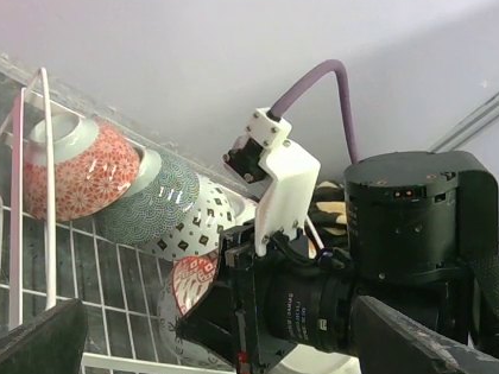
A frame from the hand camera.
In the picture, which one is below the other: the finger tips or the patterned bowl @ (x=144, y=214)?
the finger tips
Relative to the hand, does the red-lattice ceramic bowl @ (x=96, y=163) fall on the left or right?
left
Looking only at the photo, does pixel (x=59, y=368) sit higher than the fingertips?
no
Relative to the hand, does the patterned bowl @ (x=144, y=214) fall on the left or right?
left
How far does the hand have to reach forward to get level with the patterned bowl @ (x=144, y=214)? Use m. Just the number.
0.223
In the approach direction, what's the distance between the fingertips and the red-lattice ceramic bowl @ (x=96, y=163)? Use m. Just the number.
0.224
